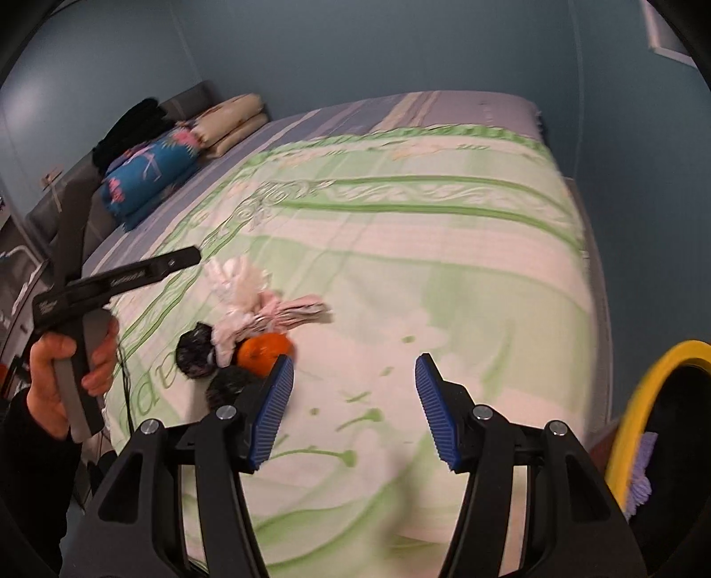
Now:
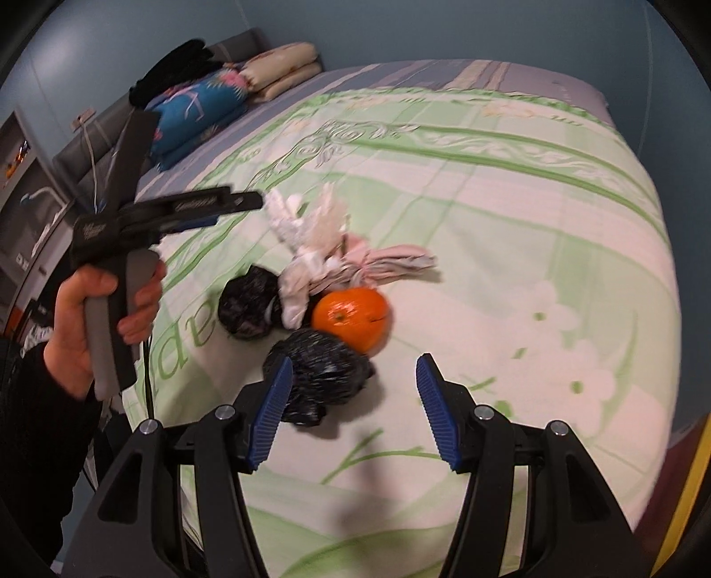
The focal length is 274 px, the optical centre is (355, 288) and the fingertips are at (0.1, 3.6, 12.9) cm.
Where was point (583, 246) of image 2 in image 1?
[460, 271]
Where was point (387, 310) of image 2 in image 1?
[291, 348]
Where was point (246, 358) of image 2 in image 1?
[198, 393]
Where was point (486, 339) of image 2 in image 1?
[362, 363]
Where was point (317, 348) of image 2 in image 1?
[239, 380]
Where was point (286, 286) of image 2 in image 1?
[216, 337]
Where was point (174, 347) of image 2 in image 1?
[148, 390]
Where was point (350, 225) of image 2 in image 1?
[271, 282]
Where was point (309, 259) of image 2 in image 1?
[231, 315]
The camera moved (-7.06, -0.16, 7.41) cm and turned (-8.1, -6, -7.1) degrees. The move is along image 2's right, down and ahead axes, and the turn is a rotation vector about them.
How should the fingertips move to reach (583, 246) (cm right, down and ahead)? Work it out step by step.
Match in image 1: (460, 271)
Lens distortion: too large to triangulate
Depth by eye ≈ 19.0 cm
Right of the camera ≈ 21.7 cm
Down from the camera ≈ -4.0 cm
Offset = (right, down, depth) - fingertips = (21.7, -4.0, 19.0) - (0.1, 3.6, 12.9) = (21.6, -7.6, 6.1) cm
Is that point where the fingertips would close? no
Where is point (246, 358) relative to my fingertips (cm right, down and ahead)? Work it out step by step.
Match in image 1: (198, 393)
Lens distortion: too large to triangulate
Depth by eye ≈ 24.1 cm
Right of the camera ≈ -10.4 cm
Down from the camera ≈ 6.6 cm
Offset = (right, down, depth) - fingertips = (-10.4, 6.6, 24.1) - (0.1, 3.6, 12.9) = (-10.5, 3.0, 11.2) cm
Is that point where the fingertips would close? no
